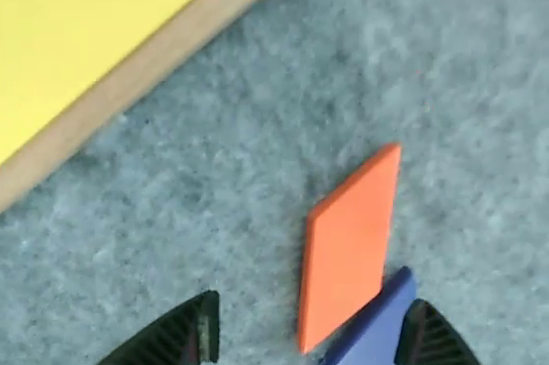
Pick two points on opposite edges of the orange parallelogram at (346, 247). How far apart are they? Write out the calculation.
Physical span ≈ 2.6 cm
Endpoints: (306, 241), (385, 253)
Apparent span = √((385 - 306)² + (253 - 241)²) = 80 px
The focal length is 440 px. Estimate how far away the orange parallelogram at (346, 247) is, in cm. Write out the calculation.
Distance = focal length · physical span / apparent span = 440 · 2.6 / 80 = 14.3 cm
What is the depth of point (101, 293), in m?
0.148
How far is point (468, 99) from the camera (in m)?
0.138
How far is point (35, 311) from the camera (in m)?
0.148
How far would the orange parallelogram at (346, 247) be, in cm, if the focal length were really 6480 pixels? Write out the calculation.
Distance = focal length · physical span / apparent span = 6480 · 2.6 / 80 = 210.6 cm
